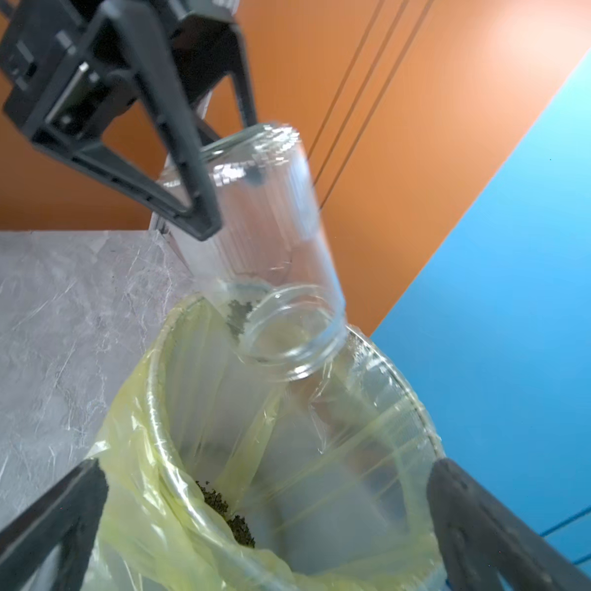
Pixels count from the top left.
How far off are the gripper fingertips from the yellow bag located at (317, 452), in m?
From the end effector fingertips to the yellow bag located at (317, 452) it is 0.308 metres.
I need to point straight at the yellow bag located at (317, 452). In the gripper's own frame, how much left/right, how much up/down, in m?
To center the yellow bag located at (317, 452) on the tool axis, the gripper moves 0.055 metres to the right and 0.232 metres down.
